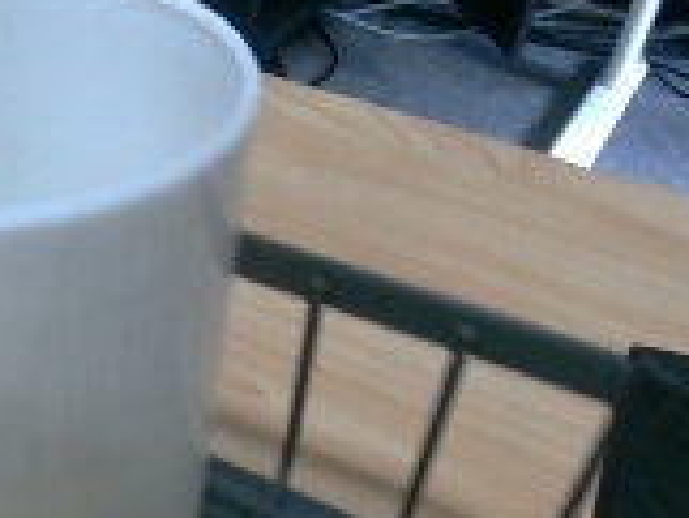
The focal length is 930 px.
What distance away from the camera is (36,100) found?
0.153 meters

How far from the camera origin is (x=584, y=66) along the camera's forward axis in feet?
6.205

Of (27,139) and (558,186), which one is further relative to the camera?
(558,186)

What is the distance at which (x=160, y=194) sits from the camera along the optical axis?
0.101 metres

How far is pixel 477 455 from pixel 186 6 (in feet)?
0.590

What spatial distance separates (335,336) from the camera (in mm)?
312

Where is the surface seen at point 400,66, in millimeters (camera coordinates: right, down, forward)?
(91, -352, 1824)

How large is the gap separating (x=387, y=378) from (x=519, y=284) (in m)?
0.071

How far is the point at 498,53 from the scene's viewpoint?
190.4 cm

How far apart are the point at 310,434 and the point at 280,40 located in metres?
1.540

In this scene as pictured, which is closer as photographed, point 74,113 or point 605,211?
point 74,113

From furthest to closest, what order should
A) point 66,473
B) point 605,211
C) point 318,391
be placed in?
point 605,211 > point 318,391 > point 66,473

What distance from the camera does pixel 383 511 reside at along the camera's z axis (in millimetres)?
258

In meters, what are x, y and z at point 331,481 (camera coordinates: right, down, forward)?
(-0.004, 0.063, 0.264)

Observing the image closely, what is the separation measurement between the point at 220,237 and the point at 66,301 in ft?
0.080

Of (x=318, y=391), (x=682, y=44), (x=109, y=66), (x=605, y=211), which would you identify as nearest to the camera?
(x=109, y=66)

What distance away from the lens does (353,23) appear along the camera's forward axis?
6.398 feet

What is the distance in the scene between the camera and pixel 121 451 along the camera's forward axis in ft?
0.406

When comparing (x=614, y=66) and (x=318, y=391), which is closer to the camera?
(x=318, y=391)

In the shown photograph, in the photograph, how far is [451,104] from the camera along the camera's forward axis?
172.6 cm

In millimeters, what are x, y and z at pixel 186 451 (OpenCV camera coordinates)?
(-24, 29, 139)

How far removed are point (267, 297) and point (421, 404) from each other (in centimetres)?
6.6

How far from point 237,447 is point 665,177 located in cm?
143.1
